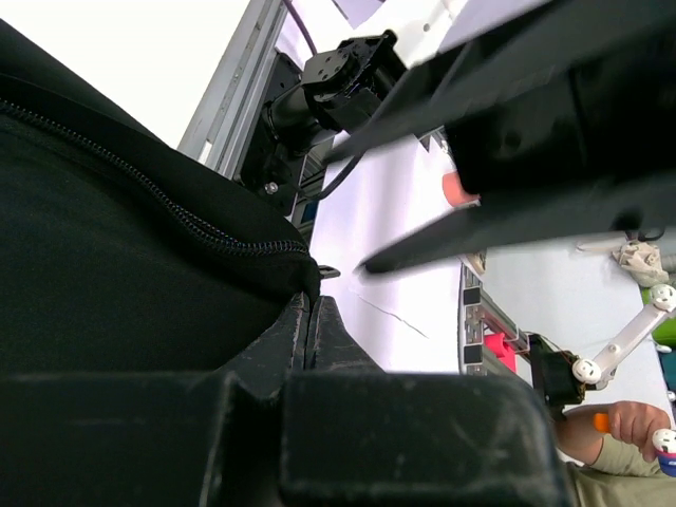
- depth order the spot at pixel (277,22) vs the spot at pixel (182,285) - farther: The spot at pixel (277,22)
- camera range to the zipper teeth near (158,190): 17.2 cm
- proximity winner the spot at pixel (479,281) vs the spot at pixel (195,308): The spot at pixel (195,308)
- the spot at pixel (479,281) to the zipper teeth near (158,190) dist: 74.5 cm
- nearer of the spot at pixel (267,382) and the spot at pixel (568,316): The spot at pixel (267,382)
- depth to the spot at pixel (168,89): 35.2 cm
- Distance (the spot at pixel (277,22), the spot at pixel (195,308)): 45.4 cm
